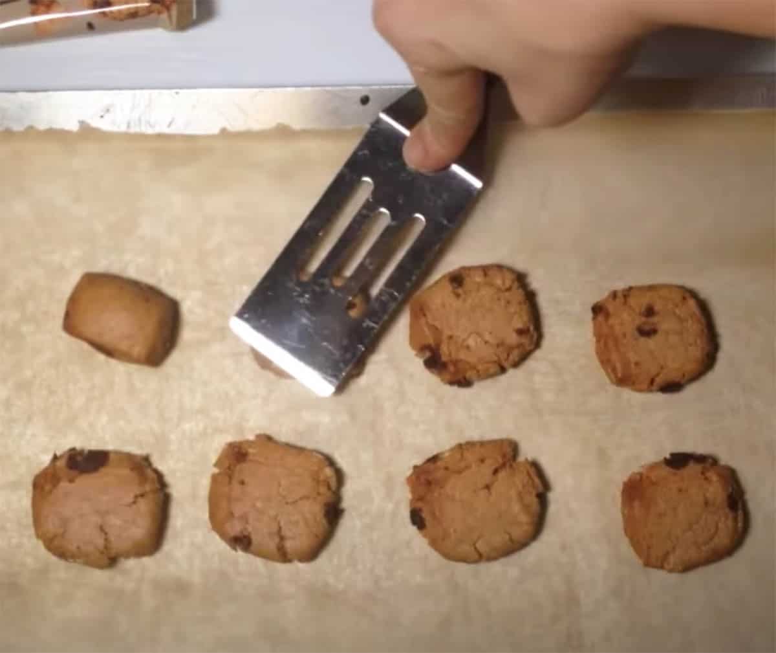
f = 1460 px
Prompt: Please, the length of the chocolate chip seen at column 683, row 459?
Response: I'd guess 1.8 cm.

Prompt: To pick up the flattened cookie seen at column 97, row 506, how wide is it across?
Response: I'd put it at 5.1 cm.

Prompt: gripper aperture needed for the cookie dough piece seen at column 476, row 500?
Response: About 5.2 cm.

